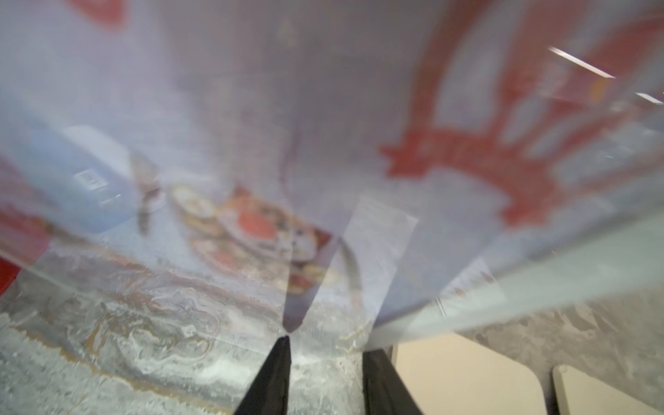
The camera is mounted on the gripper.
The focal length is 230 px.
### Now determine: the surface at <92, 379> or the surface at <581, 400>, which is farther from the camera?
The surface at <581, 400>.

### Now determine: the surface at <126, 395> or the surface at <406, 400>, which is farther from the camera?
The surface at <126, 395>.

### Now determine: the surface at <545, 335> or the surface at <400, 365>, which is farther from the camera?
The surface at <545, 335>.

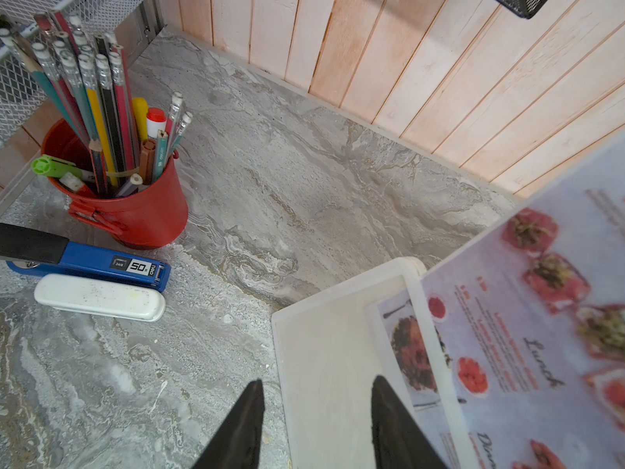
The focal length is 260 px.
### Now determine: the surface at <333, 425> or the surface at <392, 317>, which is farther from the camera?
The surface at <333, 425>.

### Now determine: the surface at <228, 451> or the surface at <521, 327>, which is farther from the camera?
The surface at <521, 327>.

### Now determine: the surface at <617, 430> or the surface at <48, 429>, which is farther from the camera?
The surface at <48, 429>.

